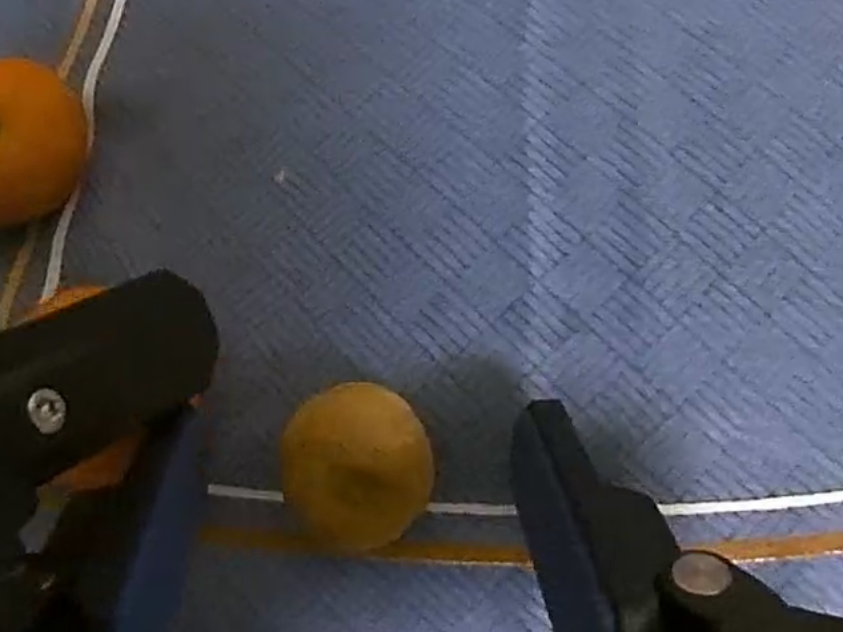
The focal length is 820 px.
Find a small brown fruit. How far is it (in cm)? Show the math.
Location: (357, 466)
Edges: (280, 467), (436, 467)
Apparent size = 436 - 280 = 156 px
Physical size ≈ 2.4 cm
Depth = focal length * physical size / apparent size = 820 * 2.4 / 156 = 12.6 cm
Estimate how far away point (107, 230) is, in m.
0.170
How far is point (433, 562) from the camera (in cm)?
12.7
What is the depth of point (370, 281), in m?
0.149
